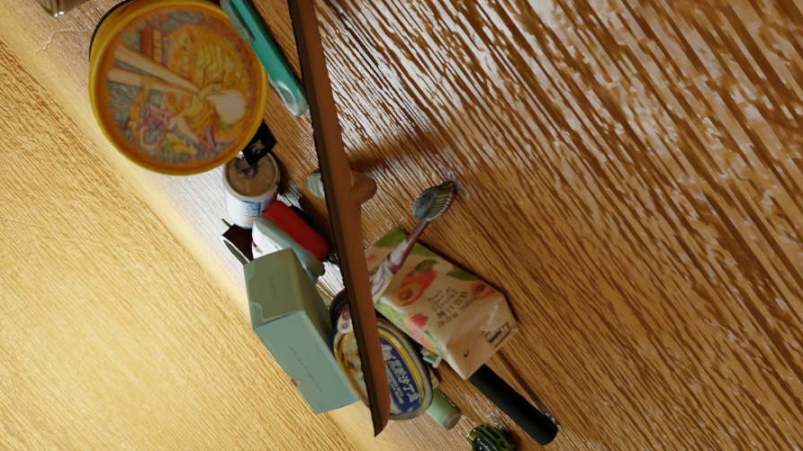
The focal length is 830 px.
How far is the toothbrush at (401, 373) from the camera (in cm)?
96.5
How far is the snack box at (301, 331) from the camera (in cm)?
77.3
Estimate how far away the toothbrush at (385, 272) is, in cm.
52.4
